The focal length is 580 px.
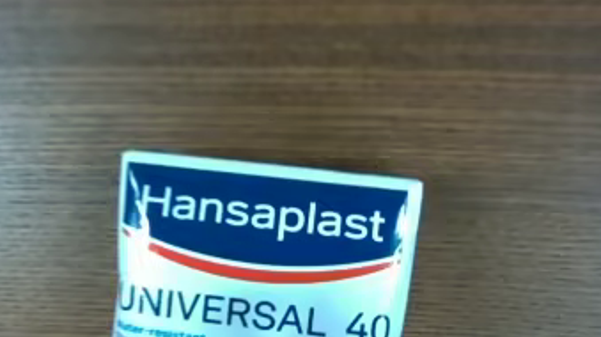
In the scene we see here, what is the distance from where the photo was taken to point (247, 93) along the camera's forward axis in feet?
0.614

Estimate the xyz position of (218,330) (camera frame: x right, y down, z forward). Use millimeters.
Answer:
(-21, 42, 146)

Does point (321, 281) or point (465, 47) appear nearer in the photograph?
point (321, 281)

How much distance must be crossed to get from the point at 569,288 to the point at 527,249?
1.9cm

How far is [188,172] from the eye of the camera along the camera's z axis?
14.9 cm

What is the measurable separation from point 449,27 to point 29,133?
5.57 inches

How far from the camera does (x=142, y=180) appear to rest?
149 mm

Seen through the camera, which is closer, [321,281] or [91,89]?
[321,281]

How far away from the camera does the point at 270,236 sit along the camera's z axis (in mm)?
147

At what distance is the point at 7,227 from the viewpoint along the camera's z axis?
188 millimetres

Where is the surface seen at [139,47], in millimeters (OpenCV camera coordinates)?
(-53, -40, 187)

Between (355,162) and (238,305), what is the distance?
0.065 meters

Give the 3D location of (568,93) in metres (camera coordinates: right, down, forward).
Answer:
(0.085, -0.024, 0.187)

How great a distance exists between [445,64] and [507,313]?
0.082 m

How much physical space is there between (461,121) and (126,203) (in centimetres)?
10.7

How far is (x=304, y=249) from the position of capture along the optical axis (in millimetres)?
147

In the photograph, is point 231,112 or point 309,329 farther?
point 231,112

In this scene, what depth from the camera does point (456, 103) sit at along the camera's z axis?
0.187m

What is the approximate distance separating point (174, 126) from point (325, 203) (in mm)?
66

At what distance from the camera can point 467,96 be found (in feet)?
0.614

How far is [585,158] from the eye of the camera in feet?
0.614
